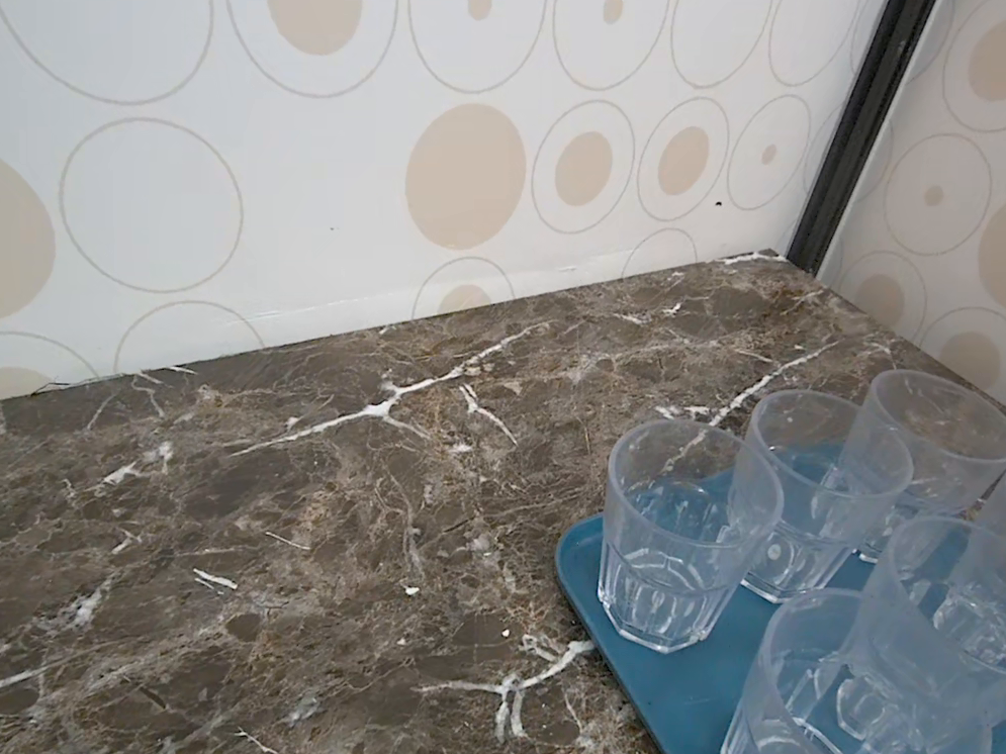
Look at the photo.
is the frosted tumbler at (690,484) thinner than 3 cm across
no

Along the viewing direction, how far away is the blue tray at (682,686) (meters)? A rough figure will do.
From the lens, the blue tray at (682,686) is about 0.35 m away.

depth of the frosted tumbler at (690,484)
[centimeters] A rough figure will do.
The frosted tumbler at (690,484) is at a depth of 37 cm.

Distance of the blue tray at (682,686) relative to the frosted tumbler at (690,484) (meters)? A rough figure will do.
The segment joining the frosted tumbler at (690,484) and the blue tray at (682,686) has a length of 0.10 m.

